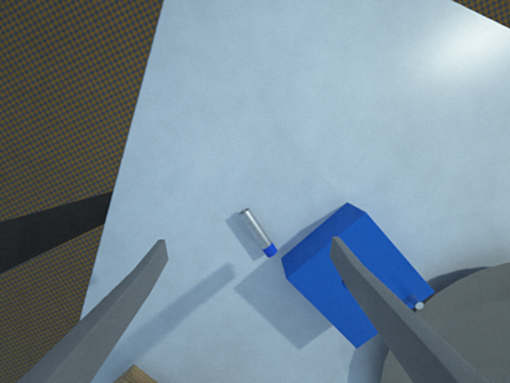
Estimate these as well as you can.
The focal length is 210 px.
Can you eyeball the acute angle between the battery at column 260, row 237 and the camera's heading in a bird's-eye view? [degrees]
31

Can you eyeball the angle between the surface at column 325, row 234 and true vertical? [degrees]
0

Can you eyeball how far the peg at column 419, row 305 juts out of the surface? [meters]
0.008

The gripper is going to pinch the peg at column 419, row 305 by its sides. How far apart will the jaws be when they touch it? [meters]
0.006

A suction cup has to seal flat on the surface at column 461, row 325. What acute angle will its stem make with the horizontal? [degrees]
90

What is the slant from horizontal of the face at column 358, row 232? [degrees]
0

